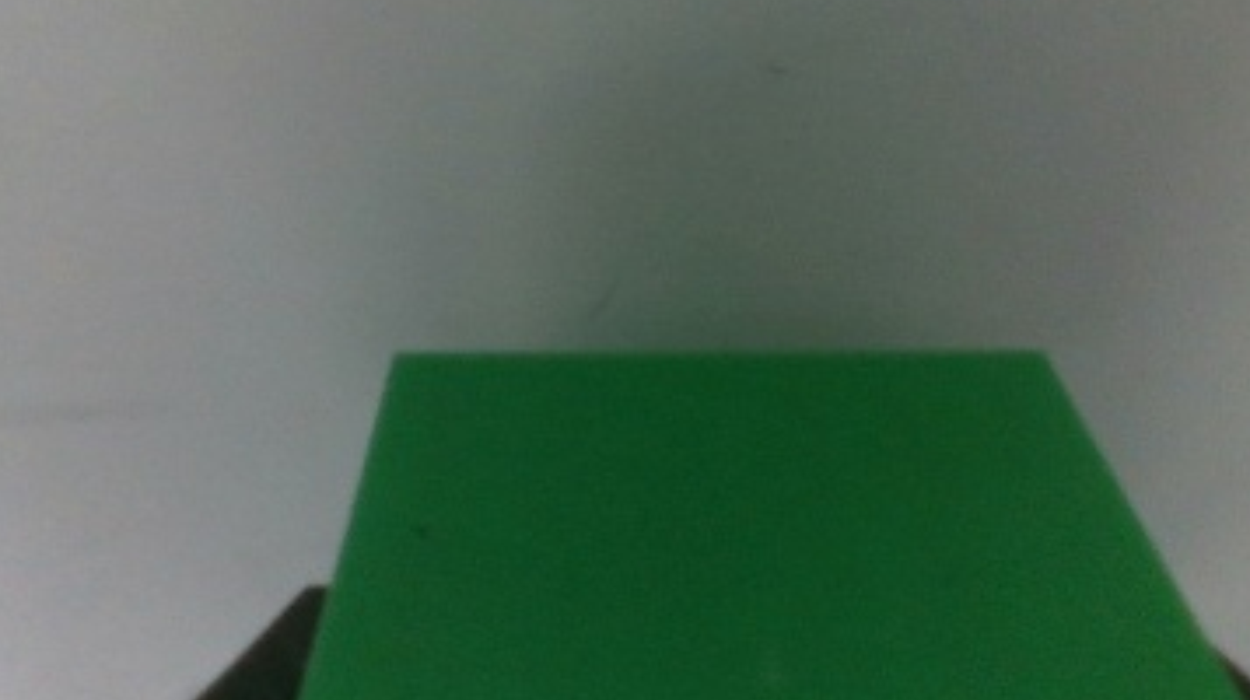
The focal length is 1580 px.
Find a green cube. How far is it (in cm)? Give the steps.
Location: (765, 663)
Edge pixels: (320, 638), (1202, 638)
Size in the image = 1202 - 320 = 882 px
Actual size ≈ 5.1 cm
Distance from the camera = focal length · actual size / size in the image = 1580 · 5.1 / 882 = 9.1 cm
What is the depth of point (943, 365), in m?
0.120
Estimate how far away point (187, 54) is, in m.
0.121
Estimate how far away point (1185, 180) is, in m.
0.127
